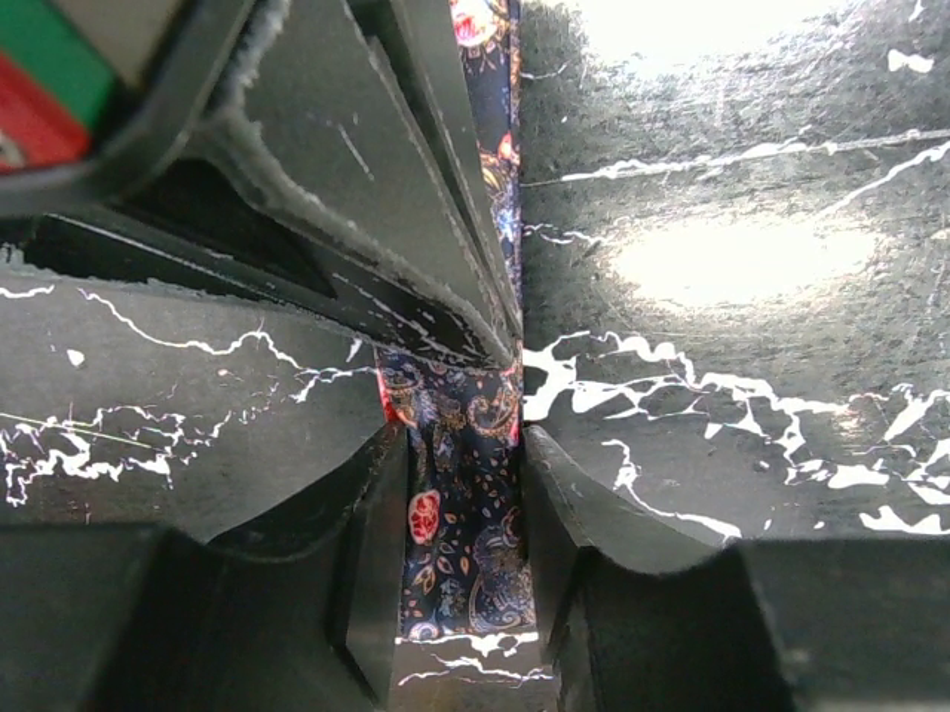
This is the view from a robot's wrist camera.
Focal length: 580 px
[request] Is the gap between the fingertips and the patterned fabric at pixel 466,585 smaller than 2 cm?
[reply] no
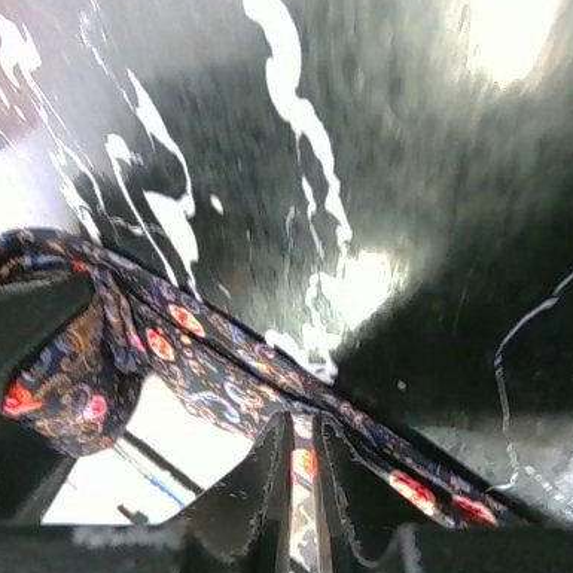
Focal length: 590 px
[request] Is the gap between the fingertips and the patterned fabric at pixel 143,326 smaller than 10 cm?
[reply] yes
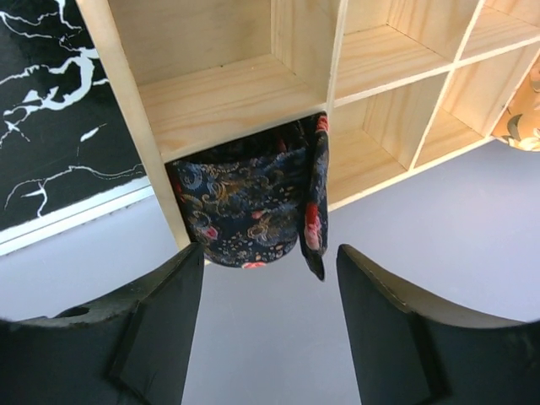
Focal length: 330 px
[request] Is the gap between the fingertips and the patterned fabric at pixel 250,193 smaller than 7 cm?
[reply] yes
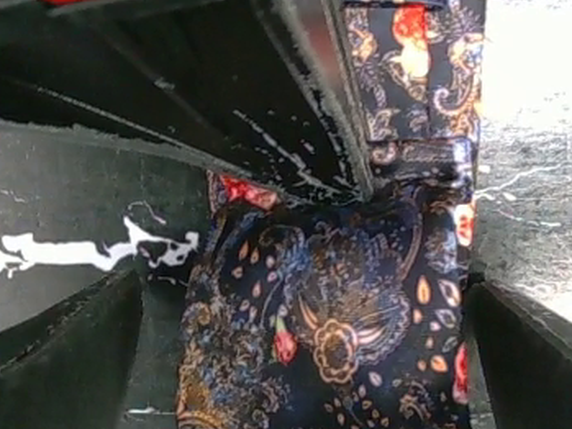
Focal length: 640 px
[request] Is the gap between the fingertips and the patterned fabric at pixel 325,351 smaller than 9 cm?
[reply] yes
